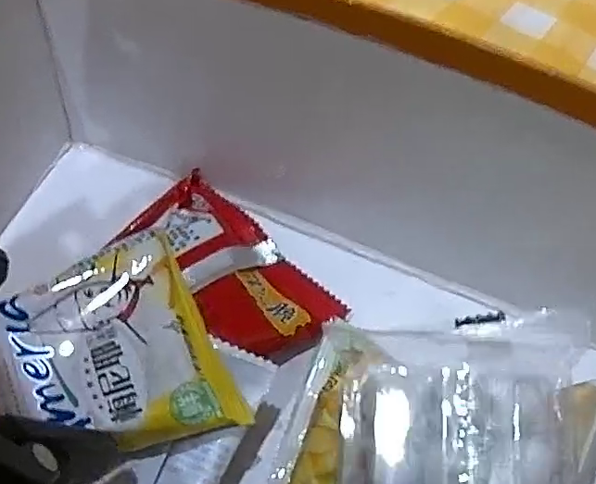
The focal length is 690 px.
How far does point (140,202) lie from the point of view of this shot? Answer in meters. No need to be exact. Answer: 0.29
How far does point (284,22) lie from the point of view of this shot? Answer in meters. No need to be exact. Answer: 0.20
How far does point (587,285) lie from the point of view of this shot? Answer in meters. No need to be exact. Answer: 0.23
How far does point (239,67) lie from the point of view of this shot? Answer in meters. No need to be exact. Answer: 0.23
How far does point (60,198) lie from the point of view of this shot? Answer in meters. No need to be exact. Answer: 0.29
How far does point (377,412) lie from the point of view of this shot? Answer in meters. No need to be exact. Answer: 0.14
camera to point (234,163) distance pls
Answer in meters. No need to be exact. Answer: 0.27
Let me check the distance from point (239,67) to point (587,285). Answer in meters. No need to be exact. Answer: 0.14
